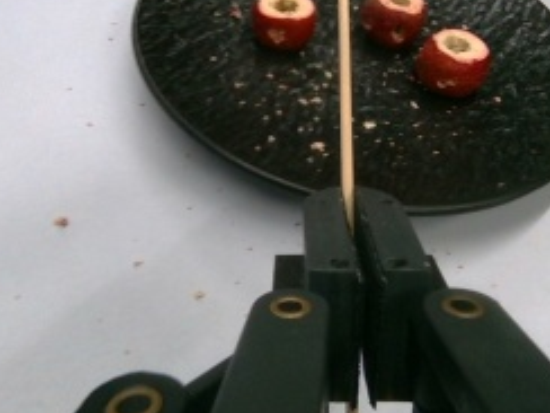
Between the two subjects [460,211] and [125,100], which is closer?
[460,211]

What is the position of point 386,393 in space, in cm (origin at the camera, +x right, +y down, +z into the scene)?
(1.7, 2.9, 7.4)

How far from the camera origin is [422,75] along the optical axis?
0.706 feet

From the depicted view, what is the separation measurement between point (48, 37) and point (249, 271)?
0.15 metres

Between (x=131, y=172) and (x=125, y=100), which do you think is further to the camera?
(x=125, y=100)

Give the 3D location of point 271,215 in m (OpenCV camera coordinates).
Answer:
(-0.001, 0.003, 0.183)

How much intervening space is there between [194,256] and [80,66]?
4.39 inches

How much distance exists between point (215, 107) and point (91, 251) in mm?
69

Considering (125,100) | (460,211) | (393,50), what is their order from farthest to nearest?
(393,50), (125,100), (460,211)

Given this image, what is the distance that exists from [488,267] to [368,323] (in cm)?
11.9

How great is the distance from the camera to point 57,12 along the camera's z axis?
0.796ft

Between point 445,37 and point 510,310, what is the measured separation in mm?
120

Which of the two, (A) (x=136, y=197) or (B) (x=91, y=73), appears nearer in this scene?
(A) (x=136, y=197)

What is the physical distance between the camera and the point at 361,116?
20.5cm

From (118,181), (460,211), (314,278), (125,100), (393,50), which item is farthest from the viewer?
(393,50)

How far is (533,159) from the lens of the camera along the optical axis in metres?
0.18

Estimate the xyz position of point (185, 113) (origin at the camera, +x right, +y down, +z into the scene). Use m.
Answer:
(-0.032, -0.033, 0.178)

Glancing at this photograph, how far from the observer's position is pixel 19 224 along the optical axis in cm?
17.3

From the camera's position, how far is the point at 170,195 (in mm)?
185

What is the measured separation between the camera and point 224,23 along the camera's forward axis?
229 mm

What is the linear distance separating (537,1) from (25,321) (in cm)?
27.6

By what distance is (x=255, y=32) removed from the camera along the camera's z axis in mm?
222

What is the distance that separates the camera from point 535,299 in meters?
0.17
